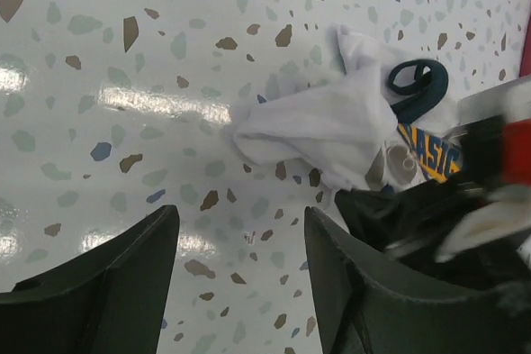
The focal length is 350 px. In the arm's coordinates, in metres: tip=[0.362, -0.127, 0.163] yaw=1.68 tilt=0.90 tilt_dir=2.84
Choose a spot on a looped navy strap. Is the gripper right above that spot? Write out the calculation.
Looped navy strap: at (432, 92)
Going straight down, the gripper lands at: (162, 177)
Error right in the image ~ 0.225 m
Error up in the image ~ 0.074 m
Image right, in the arm's axes = (cos(yaw), sin(yaw)) = (cos(1.68), sin(1.68)) = (-0.109, 0.994)
Image up, in the arm's axes = (-sin(yaw), cos(yaw)) = (-0.994, -0.109)
Move = error right * image right + error up * image up = 0.225 * (-0.109, 0.994) + 0.074 * (-0.994, -0.109) = (-0.098, 0.216) m
New position = tip + move = (0.362, -0.127) + (-0.098, 0.216) = (0.264, 0.089) m
Distance to move = sqrt((-0.098)**2 + 0.216**2) = 0.237 m
Lined up (within 0.02 m)? 0.237 >= 0.02, so no
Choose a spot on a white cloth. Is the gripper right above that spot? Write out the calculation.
White cloth: at (337, 124)
Going straight down, the gripper lands at: (162, 177)
Error right in the image ~ 0.112 m
Error up in the image ~ 0.041 m
Image right, in the arm's axes = (cos(yaw), sin(yaw)) = (cos(1.68), sin(1.68)) = (-0.109, 0.994)
Image up, in the arm's axes = (-sin(yaw), cos(yaw)) = (-0.994, -0.109)
Move = error right * image right + error up * image up = 0.112 * (-0.109, 0.994) + 0.041 * (-0.994, -0.109) = (-0.053, 0.107) m
New position = tip + move = (0.362, -0.127) + (-0.053, 0.107) = (0.309, -0.020) m
Distance to move = sqrt((-0.053)**2 + 0.107**2) = 0.119 m
Lined up (within 0.02 m)? 0.119 >= 0.02, so no
